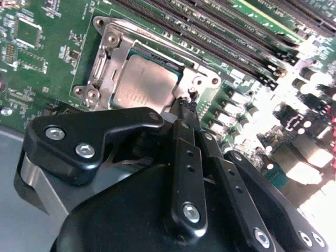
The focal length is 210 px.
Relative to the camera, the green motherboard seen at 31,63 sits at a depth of 158 mm.
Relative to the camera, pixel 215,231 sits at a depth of 70 mm.
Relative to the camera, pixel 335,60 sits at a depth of 157 mm.
